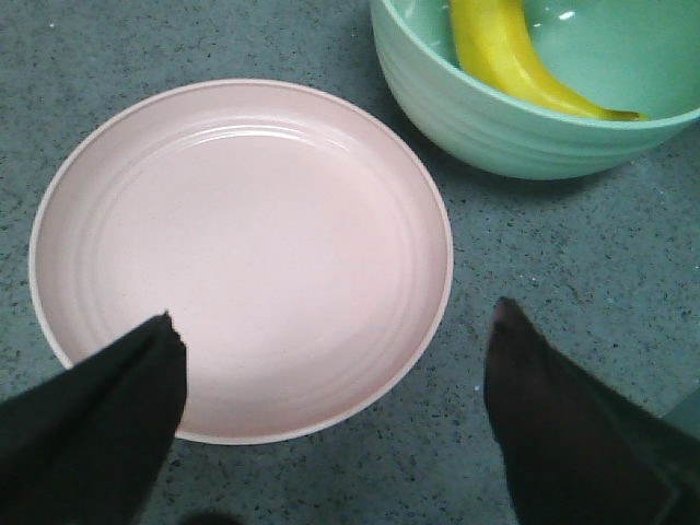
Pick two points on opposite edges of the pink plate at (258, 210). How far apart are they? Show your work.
True size ≈ 19.3 cm
Opposite edges: (75, 152), (414, 362)
Size in pixels = sqrt((414 - 75)^2 + (362 - 152)^2) = 399 px
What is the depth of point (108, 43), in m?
0.345
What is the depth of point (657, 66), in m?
0.308
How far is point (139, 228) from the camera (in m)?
0.276
